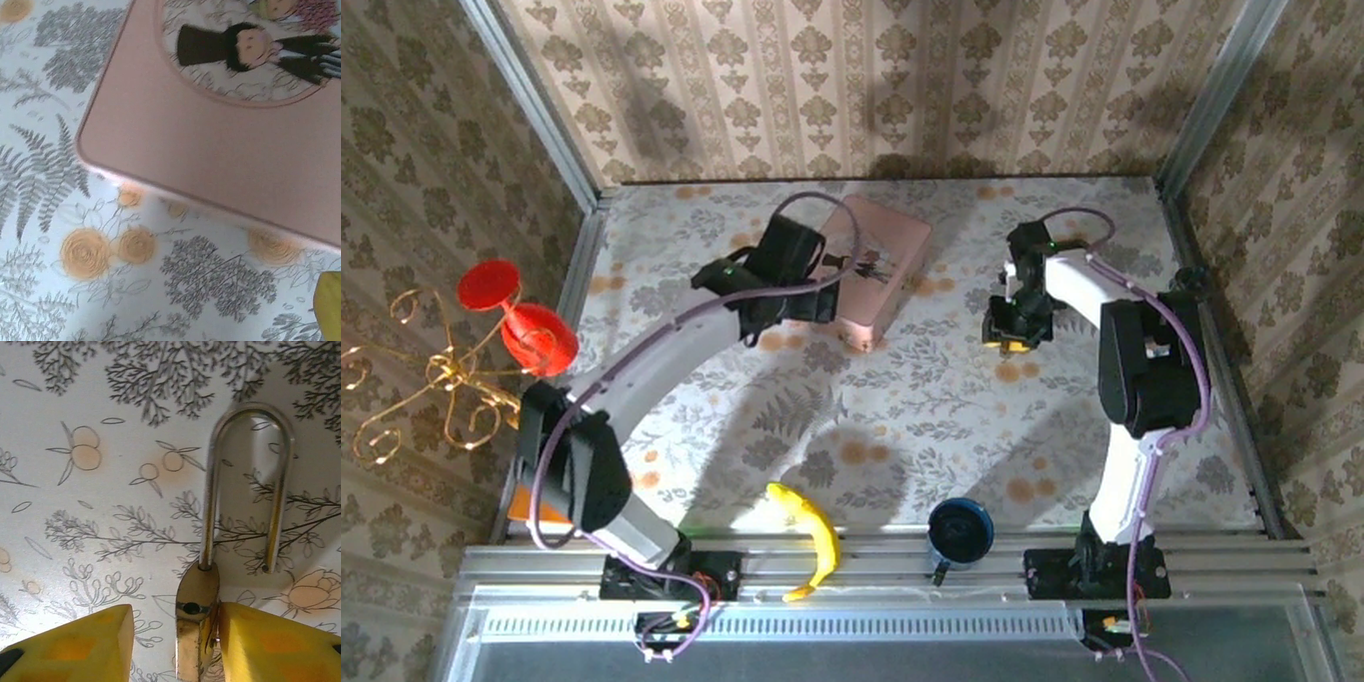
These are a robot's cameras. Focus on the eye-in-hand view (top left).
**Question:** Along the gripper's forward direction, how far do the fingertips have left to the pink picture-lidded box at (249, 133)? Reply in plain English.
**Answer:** 11.0 centimeters from the fingertips.

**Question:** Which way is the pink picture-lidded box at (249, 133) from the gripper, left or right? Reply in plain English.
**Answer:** Confirmed: right.

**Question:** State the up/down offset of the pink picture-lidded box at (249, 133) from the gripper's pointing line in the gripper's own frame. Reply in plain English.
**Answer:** Estimate: 0.7 centimeters up.

